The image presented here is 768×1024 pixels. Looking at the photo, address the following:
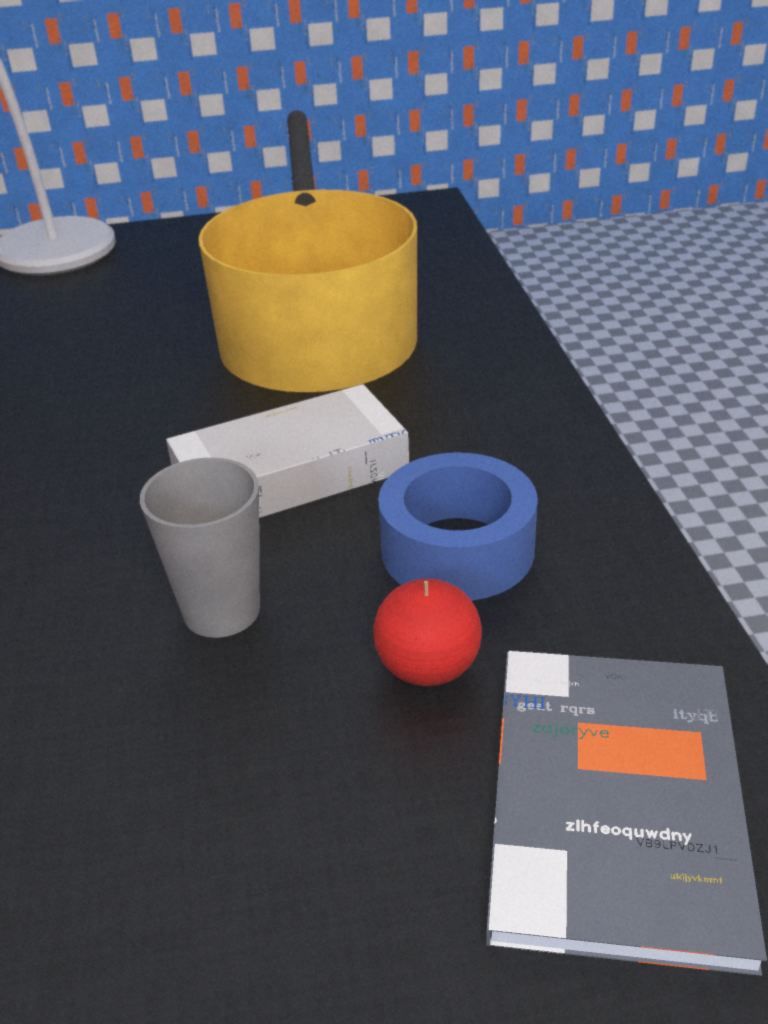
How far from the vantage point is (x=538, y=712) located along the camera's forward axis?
62.2 cm

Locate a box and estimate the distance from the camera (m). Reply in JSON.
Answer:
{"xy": [306, 447], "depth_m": 0.815}

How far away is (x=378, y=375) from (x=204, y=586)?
0.362 m

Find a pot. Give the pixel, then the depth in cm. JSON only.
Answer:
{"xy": [316, 309], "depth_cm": 90.4}

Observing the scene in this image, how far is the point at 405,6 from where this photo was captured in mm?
2930

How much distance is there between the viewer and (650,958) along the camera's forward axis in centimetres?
51.2

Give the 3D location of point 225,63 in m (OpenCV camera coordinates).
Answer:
(-0.444, -1.256, 2.940)

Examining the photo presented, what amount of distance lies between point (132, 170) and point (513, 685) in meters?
2.792

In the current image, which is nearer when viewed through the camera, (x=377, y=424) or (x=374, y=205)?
(x=377, y=424)

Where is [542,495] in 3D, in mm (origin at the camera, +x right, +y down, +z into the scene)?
(123, -13, 816)

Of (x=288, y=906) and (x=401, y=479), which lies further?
(x=401, y=479)

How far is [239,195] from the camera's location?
316.8 centimetres

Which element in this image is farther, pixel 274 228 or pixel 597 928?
pixel 274 228

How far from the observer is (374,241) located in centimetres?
105.0

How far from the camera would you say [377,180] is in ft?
10.534

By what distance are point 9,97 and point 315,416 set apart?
56.9cm

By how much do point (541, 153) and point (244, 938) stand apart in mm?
3071

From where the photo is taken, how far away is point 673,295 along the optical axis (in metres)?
2.950

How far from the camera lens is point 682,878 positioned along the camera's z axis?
1.742ft
